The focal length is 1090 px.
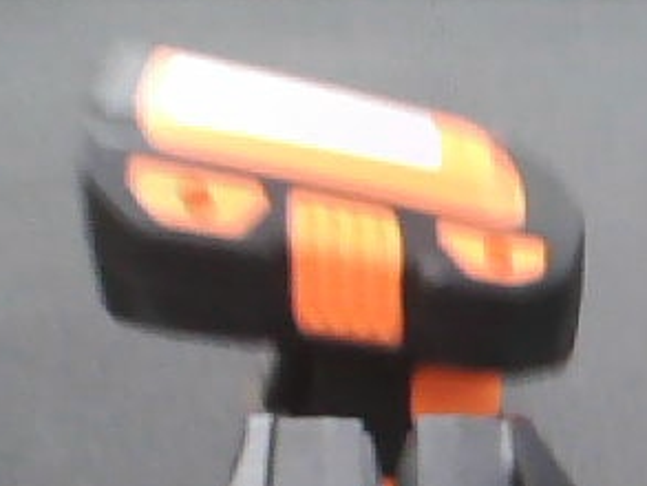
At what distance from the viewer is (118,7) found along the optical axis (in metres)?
0.762

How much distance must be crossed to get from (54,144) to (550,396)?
1.043 ft

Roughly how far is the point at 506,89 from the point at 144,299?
1.538 ft

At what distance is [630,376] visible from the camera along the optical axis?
421 millimetres

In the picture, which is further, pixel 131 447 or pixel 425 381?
pixel 131 447

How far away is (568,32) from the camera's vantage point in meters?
0.707

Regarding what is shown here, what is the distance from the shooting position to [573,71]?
0.656 m

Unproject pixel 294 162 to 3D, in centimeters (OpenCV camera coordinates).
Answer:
(-0.5, -1.6, 21.1)

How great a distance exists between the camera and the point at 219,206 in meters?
0.201

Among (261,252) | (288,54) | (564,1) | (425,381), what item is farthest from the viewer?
(564,1)

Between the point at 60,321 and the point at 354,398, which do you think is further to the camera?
the point at 60,321

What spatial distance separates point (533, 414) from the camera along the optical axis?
0.407 metres

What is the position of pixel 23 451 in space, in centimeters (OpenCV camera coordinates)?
(-10.7, 7.5, 40.2)

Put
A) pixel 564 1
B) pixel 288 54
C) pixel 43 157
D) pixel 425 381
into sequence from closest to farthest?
pixel 425 381
pixel 43 157
pixel 288 54
pixel 564 1

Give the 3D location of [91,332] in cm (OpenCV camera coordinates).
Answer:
(-9.5, 3.7, 45.9)

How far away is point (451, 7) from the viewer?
2.451ft

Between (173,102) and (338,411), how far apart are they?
80 mm

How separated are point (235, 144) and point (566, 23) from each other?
553 mm

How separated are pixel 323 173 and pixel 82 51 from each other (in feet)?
1.724

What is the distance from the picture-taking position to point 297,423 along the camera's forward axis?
0.381ft

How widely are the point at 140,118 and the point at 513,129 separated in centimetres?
41.3

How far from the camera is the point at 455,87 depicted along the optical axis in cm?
64.1

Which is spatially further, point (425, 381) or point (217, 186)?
point (425, 381)
